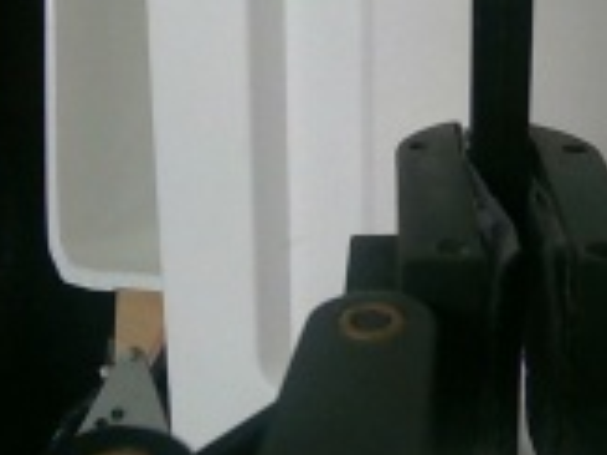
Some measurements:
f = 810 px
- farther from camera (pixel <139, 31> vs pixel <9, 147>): pixel <9, 147>
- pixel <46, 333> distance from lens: 1270mm
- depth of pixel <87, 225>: 367mm
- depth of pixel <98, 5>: 369mm
